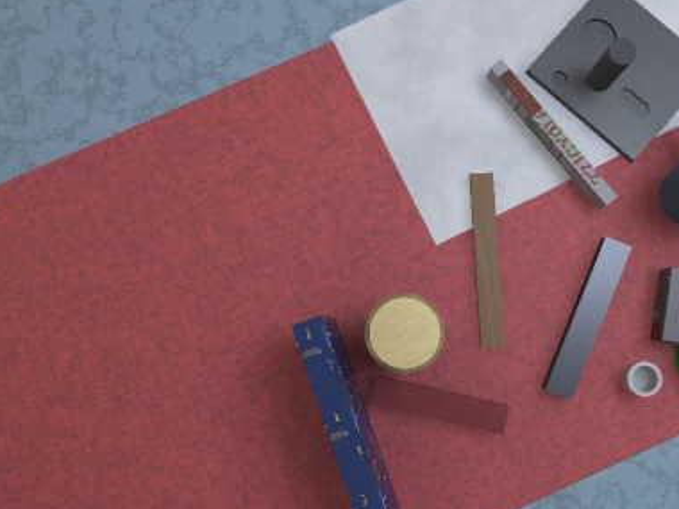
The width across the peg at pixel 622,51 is 0.026 m.
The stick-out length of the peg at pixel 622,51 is 0.062 m.
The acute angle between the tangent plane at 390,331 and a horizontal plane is 0 degrees.
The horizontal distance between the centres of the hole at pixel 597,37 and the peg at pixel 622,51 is 0.046 m.
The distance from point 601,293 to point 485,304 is 0.117 m.
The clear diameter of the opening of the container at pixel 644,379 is 0.027 m.
